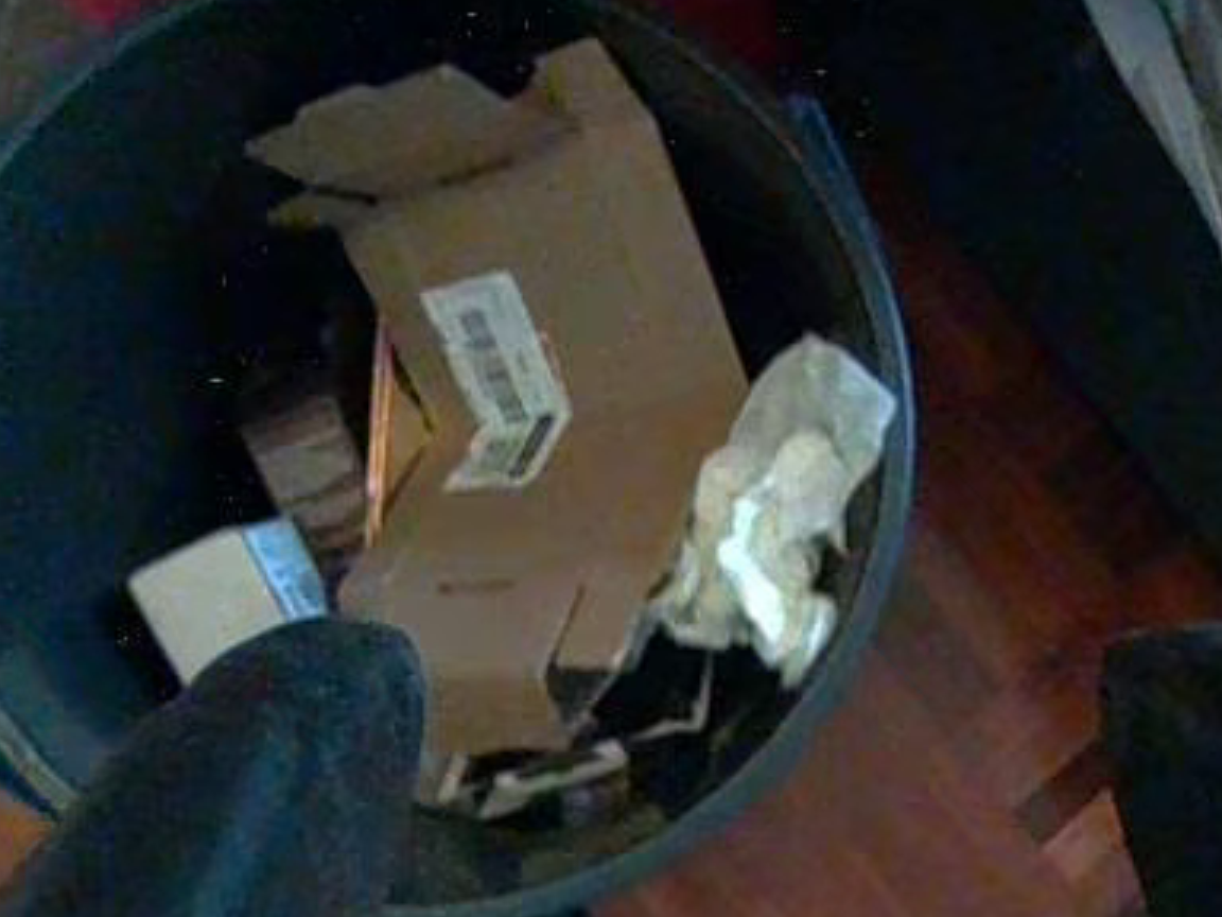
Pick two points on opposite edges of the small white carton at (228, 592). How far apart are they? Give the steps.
Physical span ≈ 5.9 cm
Edges: (150, 632), (309, 552)
Apparent span = √((309 - 150)² + (632 - 552)²) = 178 px
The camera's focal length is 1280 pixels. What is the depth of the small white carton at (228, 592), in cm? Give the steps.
Distance from the camera = focal length × physical span / apparent span = 1280 × 5.9 / 178 = 42.4 cm
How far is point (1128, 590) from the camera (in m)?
0.68
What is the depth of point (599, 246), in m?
0.47
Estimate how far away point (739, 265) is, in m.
0.45
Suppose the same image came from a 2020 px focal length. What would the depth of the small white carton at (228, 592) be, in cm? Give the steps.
Distance from the camera = focal length × physical span / apparent span = 2020 × 5.9 / 178 = 67.0 cm
